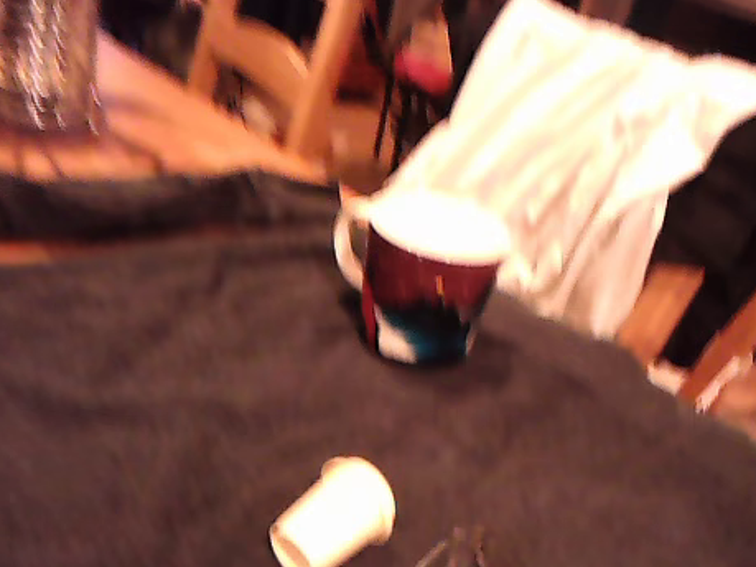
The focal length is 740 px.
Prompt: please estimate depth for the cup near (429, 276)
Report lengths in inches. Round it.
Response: 16 in

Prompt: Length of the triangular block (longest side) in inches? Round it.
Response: not in the image

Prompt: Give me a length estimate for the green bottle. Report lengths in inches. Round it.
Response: no green bottle in this image

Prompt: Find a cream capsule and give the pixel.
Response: (335, 518)

